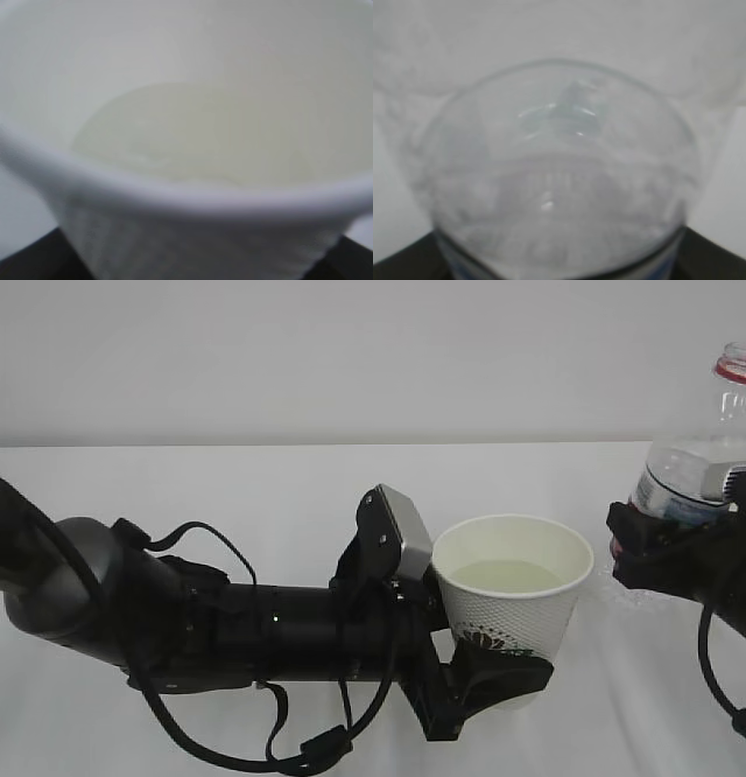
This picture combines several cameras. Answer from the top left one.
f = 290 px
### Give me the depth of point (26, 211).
8 inches

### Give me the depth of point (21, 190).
9 inches

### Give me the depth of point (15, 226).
8 inches

